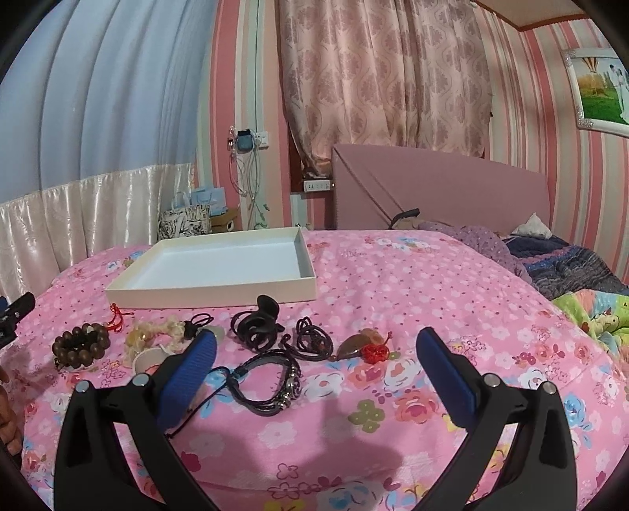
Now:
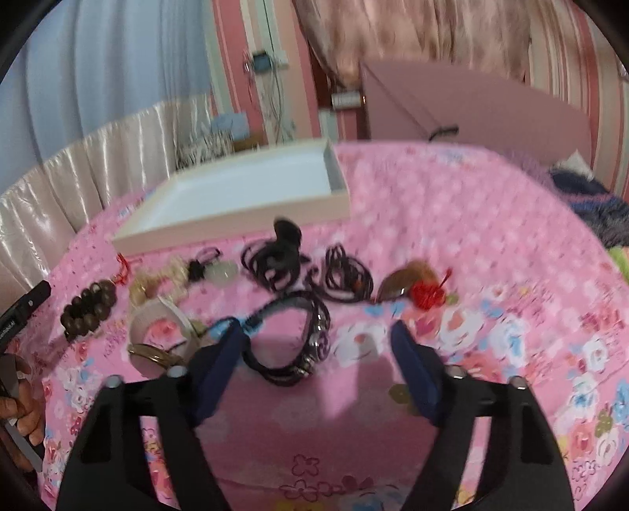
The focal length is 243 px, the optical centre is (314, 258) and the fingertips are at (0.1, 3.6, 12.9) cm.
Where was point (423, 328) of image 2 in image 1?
[371, 375]
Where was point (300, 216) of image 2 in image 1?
[275, 295]
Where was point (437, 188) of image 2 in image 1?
[389, 271]
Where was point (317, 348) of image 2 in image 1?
[292, 388]
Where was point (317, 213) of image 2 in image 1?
[288, 293]
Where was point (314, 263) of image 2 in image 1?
[287, 332]
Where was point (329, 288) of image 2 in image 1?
[299, 349]
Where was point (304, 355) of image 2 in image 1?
[282, 393]
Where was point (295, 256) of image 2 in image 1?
[273, 325]
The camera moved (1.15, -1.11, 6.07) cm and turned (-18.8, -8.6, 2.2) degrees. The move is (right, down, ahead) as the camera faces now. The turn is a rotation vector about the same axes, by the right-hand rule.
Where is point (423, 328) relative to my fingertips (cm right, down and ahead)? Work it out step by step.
Same point in image 1: (371, 375)
Lens distortion: too large to triangulate
Depth by eye ≈ 14.3 cm
Right of the camera ≈ 7.1 cm
Down from the camera ≈ 4.6 cm
Offset = (right, down, depth) − fingertips = (7.1, 4.6, 14.3) − (0.1, 3.6, 12.9) = (7.0, 1.0, 1.4) cm
Is that point where the fingertips would close? no
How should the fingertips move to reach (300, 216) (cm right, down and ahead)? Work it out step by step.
Same point in image 1: (275, 295)
Lens distortion: too large to triangulate
Depth by eye ≈ 24.2 cm
Right of the camera = (x − centre x) × depth ÷ focal length = (300 − 314) × 24.2 ÷ 243 = -1.4 cm
Down from the camera = (y − centre y) × depth ÷ focal length = (216 − 258) × 24.2 ÷ 243 = -4.2 cm
Offset = (right, down, depth) − fingertips = (-1.4, -4.2, 24.2) − (0.1, 3.6, 12.9) = (-1.5, -7.8, 11.3) cm
Is that point where the fingertips would close? no
